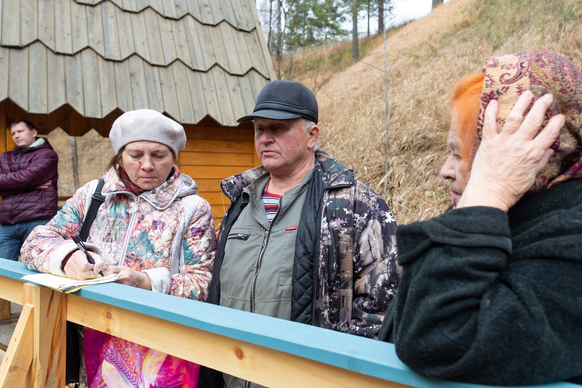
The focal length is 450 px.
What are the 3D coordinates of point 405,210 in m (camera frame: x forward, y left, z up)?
(5.41, -1.38, -0.20)

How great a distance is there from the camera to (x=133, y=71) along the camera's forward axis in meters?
4.73

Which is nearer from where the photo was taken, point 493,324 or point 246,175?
point 493,324

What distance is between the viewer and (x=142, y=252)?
1928mm

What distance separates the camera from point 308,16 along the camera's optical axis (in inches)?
780

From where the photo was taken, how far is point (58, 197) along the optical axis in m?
6.08

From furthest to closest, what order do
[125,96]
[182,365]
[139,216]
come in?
[125,96], [139,216], [182,365]

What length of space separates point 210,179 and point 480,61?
7.13 meters

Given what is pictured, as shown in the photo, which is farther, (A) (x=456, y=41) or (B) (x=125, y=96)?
(A) (x=456, y=41)

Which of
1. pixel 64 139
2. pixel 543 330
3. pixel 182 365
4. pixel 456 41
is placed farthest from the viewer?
pixel 64 139

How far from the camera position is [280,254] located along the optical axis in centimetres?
176

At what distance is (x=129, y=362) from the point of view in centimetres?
166

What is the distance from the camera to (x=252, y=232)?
1869mm

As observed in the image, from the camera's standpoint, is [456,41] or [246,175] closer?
[246,175]

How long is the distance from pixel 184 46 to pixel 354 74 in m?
11.6

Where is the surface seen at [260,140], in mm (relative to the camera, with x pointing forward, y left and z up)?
(1977, 133, 235)

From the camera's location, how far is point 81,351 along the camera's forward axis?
1947 mm

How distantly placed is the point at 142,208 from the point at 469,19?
1419 cm

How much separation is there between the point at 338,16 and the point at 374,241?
21076 mm

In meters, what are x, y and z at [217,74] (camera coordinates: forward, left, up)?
(5.05, 0.82, 1.33)

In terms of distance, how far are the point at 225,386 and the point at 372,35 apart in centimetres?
2549

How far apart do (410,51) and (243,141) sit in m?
10.0

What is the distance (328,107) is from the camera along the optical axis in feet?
41.2
